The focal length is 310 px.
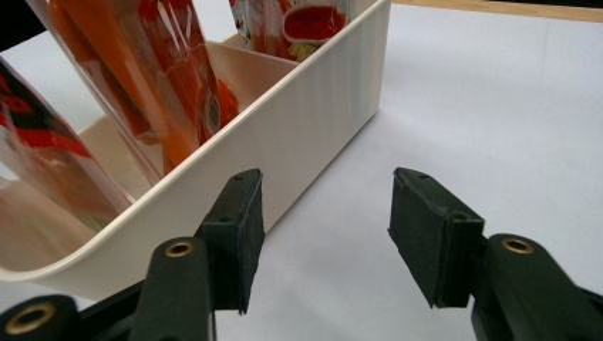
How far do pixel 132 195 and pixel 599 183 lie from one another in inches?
11.85

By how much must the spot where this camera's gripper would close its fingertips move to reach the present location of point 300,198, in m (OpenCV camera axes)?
(-0.009, 0.012, 0.090)

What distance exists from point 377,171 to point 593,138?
139 mm

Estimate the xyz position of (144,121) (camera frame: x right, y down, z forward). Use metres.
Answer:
(-0.053, -0.017, 0.105)

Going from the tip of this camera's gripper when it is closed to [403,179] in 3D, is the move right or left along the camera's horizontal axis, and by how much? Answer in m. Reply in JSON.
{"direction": "right", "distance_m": 0.022}

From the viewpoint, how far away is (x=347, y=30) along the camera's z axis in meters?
0.154

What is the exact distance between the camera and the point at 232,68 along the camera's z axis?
24.5 centimetres

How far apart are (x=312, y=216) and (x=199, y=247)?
0.430 feet

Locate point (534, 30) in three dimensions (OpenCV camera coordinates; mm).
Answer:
(219, -132, 288)

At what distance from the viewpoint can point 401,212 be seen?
9.2 cm

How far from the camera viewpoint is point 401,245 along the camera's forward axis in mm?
93

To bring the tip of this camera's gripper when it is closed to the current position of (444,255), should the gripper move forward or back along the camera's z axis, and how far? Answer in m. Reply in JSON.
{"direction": "back", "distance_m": 0.040}

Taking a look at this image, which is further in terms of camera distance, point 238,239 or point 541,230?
point 541,230

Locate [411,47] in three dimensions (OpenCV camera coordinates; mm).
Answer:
(109, -121, 303)

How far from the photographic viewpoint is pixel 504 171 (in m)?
0.192

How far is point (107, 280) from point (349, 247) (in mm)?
118

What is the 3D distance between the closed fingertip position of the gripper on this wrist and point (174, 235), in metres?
0.058

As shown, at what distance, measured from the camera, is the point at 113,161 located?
0.224 meters

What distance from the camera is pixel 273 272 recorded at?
0.173 metres

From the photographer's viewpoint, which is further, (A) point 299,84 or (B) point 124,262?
(A) point 299,84

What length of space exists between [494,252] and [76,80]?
470mm

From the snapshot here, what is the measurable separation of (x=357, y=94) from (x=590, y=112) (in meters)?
0.165

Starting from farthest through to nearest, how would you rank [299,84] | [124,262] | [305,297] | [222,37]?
[222,37] → [305,297] → [299,84] → [124,262]

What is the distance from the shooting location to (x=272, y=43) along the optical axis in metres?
0.215

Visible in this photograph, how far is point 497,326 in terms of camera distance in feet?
0.208

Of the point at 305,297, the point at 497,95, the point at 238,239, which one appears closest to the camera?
the point at 238,239

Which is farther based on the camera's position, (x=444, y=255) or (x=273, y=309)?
(x=273, y=309)
